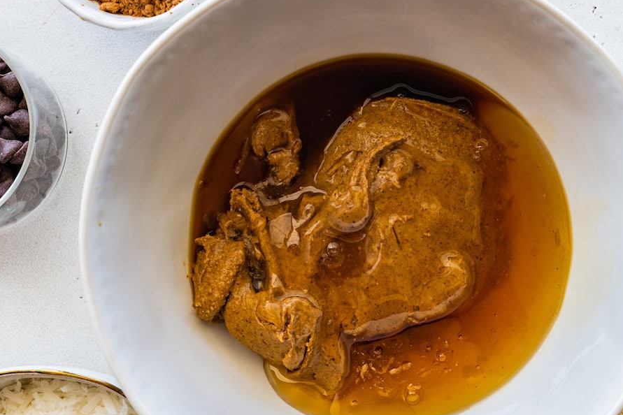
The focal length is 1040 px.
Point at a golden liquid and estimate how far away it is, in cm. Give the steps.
Location: (510, 230)
Opposite edges: (349, 59), (487, 394)
Size in the image = sqrt((487 - 349)^2 + (394 - 59)^2) = 362 px
True size ≈ 15.6 cm
Distance = focal length * true size / size in the image = 1040 * 15.6 / 362 = 44.8 cm
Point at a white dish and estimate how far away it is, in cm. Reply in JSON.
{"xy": [231, 374], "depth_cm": 42.2}
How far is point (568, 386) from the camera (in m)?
0.414
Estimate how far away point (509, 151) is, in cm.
44.6
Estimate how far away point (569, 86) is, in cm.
40.4
